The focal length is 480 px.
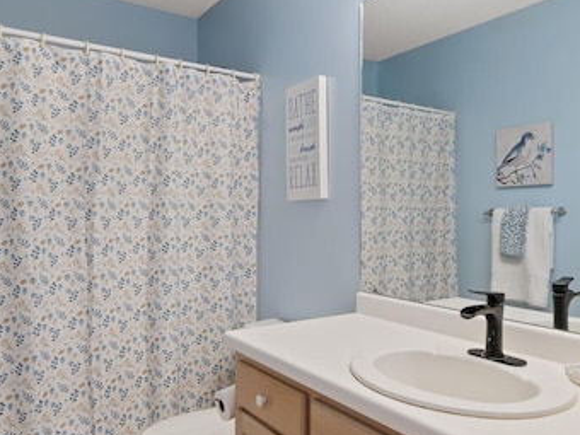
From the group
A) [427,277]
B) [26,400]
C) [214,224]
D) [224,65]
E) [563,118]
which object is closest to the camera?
[563,118]

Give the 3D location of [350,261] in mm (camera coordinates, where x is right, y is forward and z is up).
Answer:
(243, 1867, -174)

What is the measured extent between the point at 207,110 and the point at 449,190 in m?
1.30

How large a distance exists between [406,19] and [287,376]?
124 centimetres

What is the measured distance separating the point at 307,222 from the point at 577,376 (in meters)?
1.27

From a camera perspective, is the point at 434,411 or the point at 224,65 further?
the point at 224,65

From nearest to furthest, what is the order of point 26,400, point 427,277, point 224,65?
point 427,277 → point 26,400 → point 224,65

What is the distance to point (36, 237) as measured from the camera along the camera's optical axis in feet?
6.52

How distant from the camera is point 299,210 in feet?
7.10

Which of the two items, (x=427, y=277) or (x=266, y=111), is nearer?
(x=427, y=277)

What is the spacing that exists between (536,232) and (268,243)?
1370mm

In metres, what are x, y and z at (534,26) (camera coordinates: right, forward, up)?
(0.67, 1.27, 0.52)

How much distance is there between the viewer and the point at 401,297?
5.46 ft

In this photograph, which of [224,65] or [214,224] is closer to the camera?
[214,224]

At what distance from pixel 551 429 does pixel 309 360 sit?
1.91 ft

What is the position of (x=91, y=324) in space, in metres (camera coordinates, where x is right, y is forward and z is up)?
(-0.83, 2.09, -0.45)

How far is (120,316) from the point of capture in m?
2.15

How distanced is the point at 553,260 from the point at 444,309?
1.24ft

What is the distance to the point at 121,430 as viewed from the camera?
2.17 metres

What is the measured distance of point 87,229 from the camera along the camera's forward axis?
210 cm

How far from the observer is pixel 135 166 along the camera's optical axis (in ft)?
7.21

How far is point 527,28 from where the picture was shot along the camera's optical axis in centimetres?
129

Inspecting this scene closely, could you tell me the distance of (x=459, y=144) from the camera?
1493 millimetres
